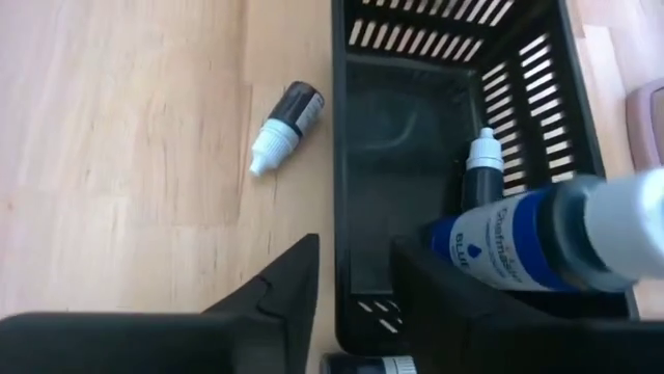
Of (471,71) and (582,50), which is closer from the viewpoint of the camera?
(471,71)

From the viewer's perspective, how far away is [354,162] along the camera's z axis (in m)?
0.17

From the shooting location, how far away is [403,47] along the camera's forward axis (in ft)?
0.61

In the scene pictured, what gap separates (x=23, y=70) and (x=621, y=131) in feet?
1.11

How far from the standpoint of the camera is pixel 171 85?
162 millimetres

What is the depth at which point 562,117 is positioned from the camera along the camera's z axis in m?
0.15

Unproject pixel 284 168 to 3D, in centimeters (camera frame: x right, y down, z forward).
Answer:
(-2.1, -1.0, 16.4)

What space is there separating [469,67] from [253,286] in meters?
0.19

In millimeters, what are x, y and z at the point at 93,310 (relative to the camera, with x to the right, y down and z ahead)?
(-93, 48, 132)

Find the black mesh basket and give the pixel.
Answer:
[348,167]

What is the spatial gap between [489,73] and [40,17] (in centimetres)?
23.0

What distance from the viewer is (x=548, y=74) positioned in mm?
160

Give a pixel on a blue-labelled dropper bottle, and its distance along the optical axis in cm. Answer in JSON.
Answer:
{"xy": [519, 244], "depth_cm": 10.8}

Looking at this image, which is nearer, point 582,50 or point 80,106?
point 80,106

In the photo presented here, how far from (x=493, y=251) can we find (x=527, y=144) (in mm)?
79

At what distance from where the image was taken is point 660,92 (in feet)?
0.71

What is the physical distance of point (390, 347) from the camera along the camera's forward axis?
0.11 meters

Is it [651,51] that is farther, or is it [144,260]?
[651,51]

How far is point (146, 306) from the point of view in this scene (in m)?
0.14
